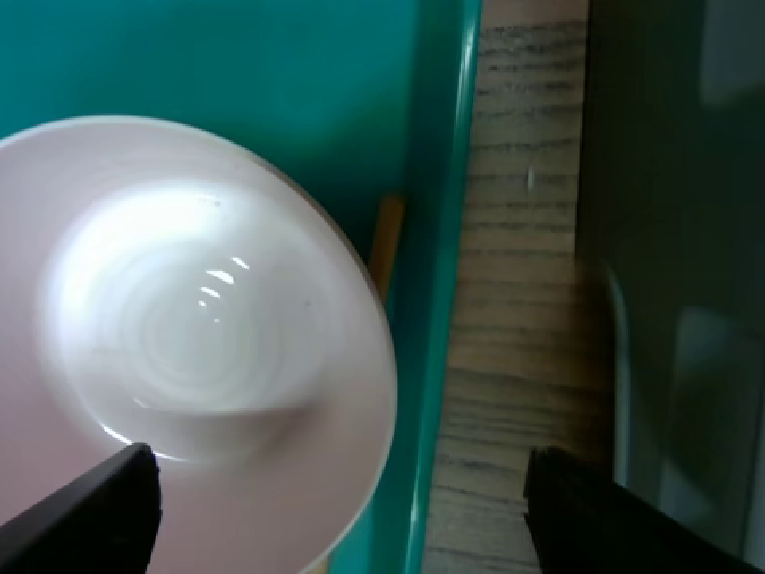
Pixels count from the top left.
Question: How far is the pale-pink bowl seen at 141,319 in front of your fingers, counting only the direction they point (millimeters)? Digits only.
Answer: 62

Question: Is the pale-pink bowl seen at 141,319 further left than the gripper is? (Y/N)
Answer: Y

